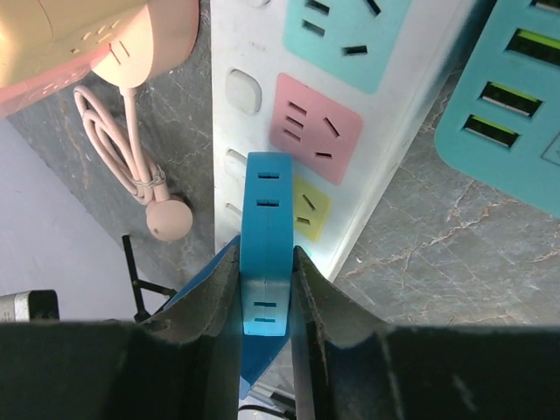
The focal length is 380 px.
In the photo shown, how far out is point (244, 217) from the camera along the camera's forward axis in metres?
0.129

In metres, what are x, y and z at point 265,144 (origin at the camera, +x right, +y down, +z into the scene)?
(-0.006, -0.027, 0.154)

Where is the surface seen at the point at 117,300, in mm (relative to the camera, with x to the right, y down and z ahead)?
(-278, 155, 640)

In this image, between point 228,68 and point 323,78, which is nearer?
point 323,78

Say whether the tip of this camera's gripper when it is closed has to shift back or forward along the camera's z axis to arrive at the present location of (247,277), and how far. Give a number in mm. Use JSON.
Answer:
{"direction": "back", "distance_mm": 29}

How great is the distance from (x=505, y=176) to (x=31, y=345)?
0.355 ft

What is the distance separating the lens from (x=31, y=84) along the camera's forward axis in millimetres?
160

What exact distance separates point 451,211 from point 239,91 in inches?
3.87

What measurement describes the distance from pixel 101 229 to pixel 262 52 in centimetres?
60.5

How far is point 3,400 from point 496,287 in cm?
18.2

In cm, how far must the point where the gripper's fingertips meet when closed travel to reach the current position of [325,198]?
3.2

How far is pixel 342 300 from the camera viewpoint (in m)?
0.092

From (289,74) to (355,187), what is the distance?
0.046 metres

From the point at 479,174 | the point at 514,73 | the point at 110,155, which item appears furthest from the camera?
the point at 110,155

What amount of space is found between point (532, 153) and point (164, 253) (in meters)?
0.414

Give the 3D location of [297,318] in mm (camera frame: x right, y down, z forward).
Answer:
(4, 28, 97)

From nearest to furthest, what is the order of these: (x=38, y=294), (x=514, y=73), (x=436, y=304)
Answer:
(x=514, y=73)
(x=436, y=304)
(x=38, y=294)

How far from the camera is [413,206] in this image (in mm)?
168

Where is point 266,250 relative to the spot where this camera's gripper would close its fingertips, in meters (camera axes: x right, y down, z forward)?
(0.001, -0.004, -0.027)

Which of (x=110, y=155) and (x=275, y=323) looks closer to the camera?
(x=275, y=323)

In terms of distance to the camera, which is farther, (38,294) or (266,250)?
(38,294)

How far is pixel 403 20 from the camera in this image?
3.65 inches

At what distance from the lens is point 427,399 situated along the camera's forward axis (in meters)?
0.030

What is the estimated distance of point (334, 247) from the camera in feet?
0.561

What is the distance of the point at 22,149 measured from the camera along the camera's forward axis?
0.591m

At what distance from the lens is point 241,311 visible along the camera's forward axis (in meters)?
0.116

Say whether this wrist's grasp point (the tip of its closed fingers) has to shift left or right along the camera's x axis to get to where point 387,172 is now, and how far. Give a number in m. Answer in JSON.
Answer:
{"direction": "right", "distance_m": 0.043}
